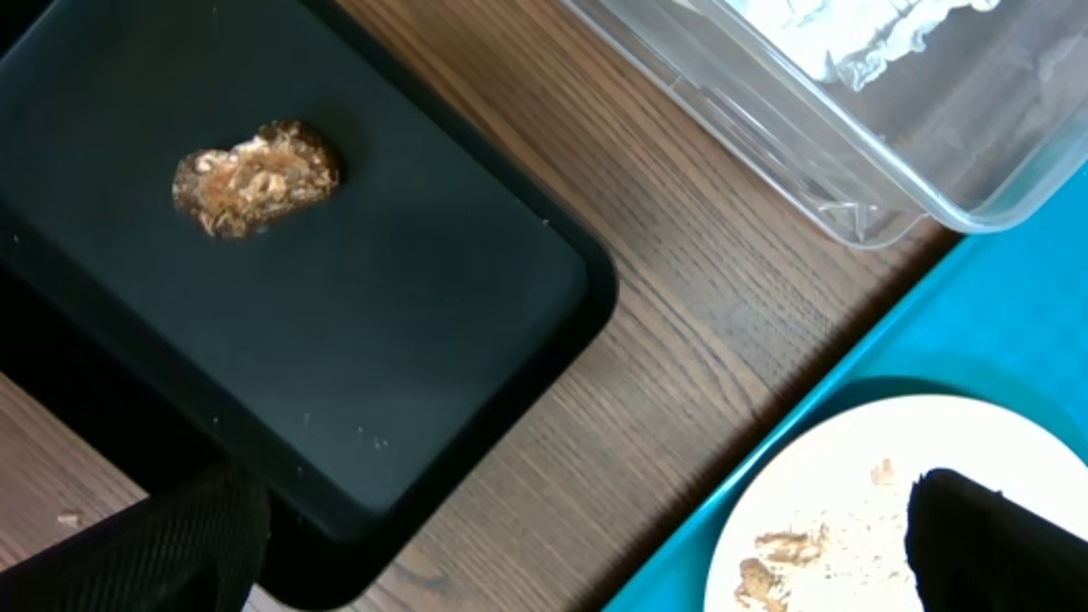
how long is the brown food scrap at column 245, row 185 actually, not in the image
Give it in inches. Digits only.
2.6
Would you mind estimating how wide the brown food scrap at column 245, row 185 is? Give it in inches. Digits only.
1.3
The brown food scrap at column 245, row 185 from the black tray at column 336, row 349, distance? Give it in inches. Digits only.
3.1
